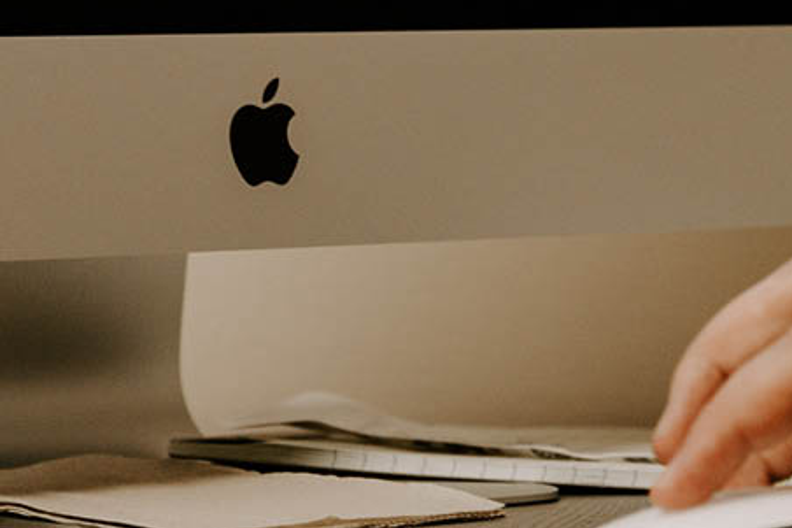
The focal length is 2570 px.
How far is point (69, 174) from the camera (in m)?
0.88
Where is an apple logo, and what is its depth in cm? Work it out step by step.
Position in the image: (263, 141)
Edges: (261, 185), (268, 81)
Size in the image = sqrt((268 - 261)^2 + (185 - 81)^2) = 104 px
Physical size ≈ 3.7 cm
Distance = focal length * physical size / size in the image = 2570 * 3.7 / 104 = 91.4 cm
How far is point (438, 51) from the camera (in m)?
0.94
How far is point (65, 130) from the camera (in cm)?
88.0
